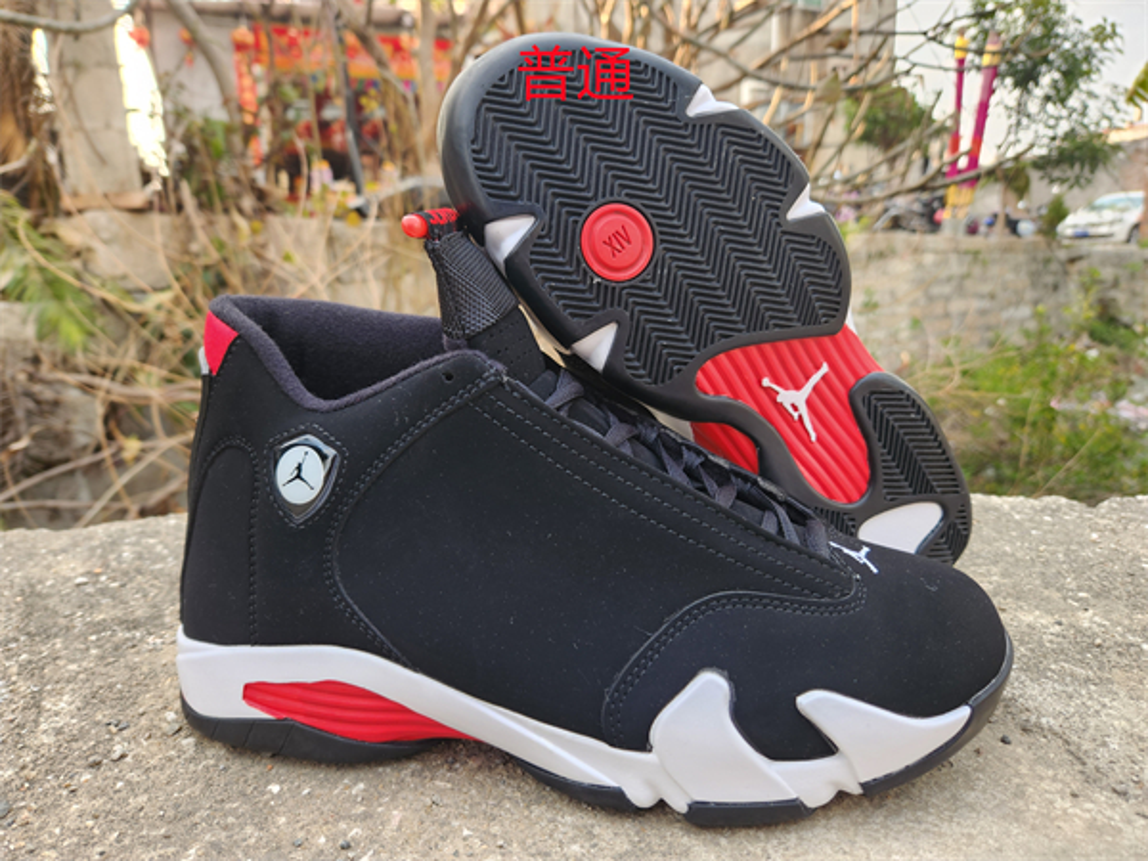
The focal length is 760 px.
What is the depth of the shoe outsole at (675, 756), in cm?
27.4
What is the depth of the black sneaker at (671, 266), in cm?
38.0
